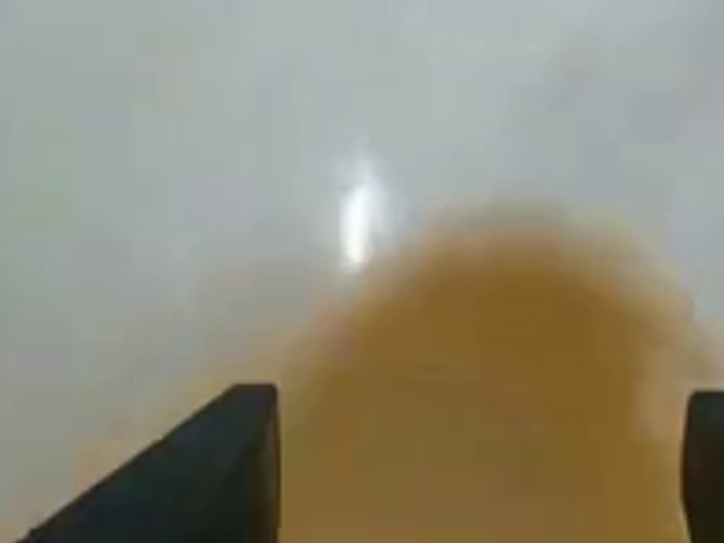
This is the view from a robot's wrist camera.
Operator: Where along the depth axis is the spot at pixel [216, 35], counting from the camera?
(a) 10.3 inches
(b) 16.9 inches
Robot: (a) 10.3 inches
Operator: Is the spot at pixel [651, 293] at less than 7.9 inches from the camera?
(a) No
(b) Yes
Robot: (a) No
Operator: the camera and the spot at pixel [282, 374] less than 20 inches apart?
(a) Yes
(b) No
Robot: (a) Yes
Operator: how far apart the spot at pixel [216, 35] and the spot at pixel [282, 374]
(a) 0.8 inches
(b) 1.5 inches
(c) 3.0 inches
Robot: (c) 3.0 inches
